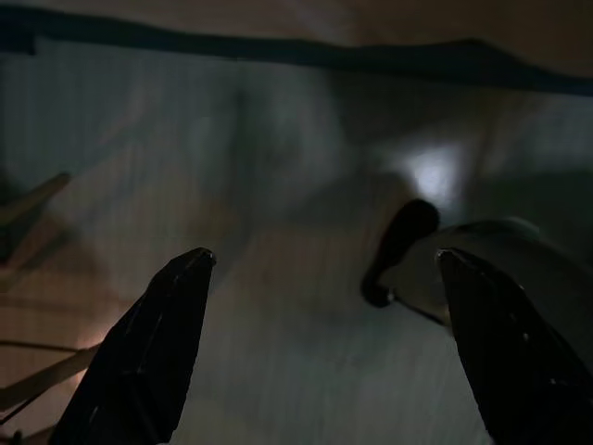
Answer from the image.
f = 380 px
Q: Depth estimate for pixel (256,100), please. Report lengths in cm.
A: It's about 58.2 cm away.
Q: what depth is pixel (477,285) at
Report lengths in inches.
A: The depth is 3.6 in.
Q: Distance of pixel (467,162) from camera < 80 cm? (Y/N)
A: Y
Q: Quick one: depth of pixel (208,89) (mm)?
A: Close to 586 mm.
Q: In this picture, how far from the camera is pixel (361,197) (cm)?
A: 59.3 cm from the camera.
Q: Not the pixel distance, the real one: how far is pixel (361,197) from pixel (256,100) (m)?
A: roughly 0.221 m
